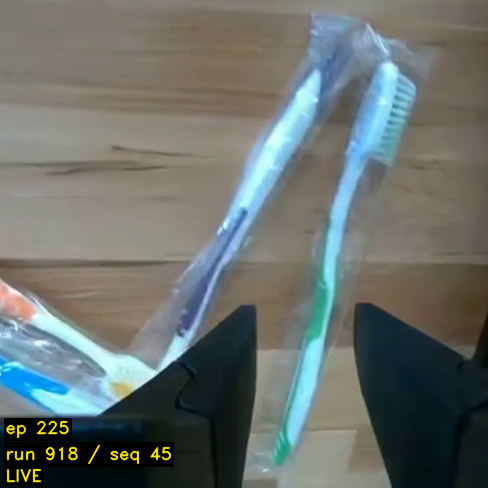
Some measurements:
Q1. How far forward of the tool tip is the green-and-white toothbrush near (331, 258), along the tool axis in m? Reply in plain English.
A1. The green-and-white toothbrush near (331, 258): 0.067 metres.

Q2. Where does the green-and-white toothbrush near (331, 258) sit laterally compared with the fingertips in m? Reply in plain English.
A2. Probably 0.013 metres right.

